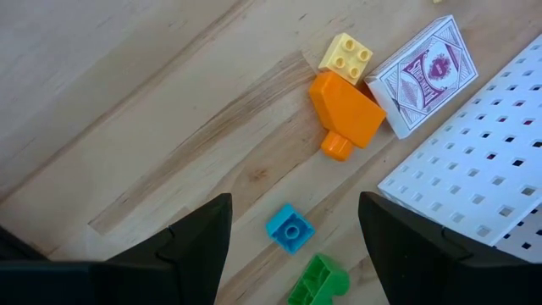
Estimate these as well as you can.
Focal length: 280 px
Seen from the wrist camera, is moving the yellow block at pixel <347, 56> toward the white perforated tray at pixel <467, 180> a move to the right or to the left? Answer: Right.
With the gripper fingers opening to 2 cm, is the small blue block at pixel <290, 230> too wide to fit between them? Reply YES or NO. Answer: YES.
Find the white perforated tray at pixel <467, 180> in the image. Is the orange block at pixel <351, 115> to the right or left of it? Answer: Left.
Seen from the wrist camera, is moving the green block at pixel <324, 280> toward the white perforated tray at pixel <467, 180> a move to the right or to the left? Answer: Right.
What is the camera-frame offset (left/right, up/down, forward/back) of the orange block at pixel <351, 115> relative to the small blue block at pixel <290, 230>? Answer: Right 4.8 cm, then up 10.2 cm, then back 2.6 cm.
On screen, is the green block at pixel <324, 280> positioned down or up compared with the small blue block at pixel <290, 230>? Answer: Down.
